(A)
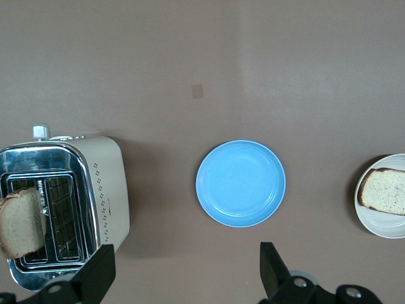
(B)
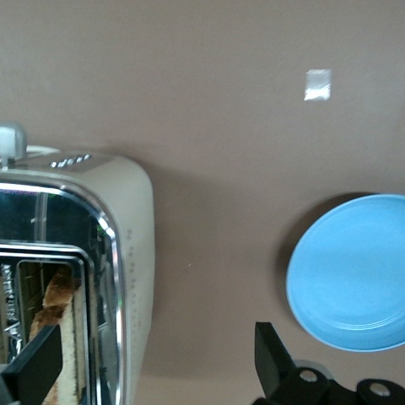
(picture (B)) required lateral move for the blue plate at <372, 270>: right
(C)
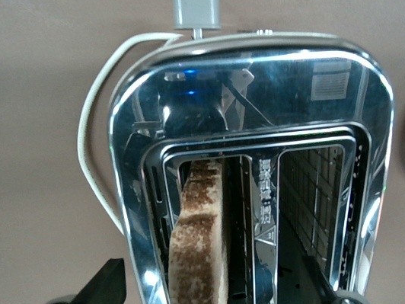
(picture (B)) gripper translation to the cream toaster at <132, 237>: 3 cm left / 3 cm up / 9 cm forward
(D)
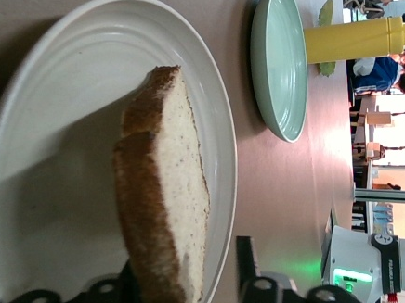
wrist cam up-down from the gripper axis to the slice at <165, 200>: 5 cm up
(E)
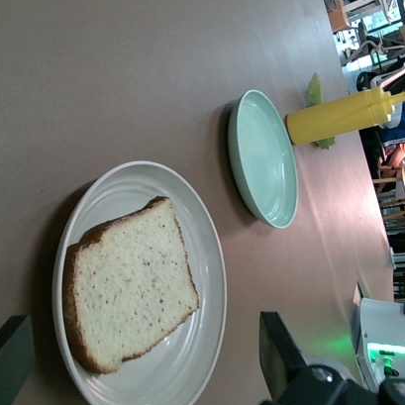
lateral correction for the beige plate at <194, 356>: 3 cm right
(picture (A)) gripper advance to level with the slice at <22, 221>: 20 cm
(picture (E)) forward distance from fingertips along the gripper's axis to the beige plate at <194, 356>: 17 cm
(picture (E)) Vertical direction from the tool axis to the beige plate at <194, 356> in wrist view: down
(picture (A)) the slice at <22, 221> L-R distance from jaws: 27 cm left
